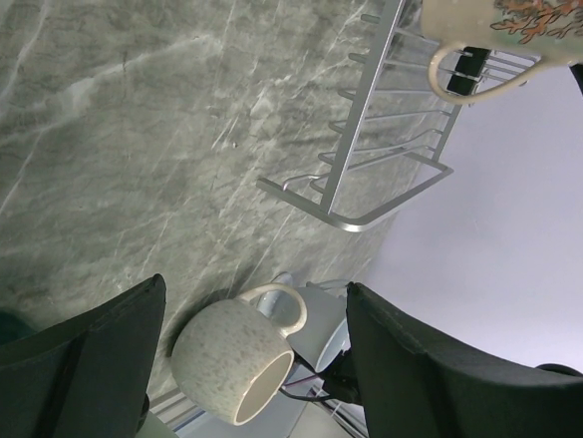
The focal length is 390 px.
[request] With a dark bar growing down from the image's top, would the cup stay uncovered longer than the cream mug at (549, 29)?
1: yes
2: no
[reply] 1
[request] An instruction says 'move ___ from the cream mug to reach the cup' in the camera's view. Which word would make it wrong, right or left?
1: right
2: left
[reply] 1
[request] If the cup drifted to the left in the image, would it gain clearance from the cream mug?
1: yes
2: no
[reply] 1
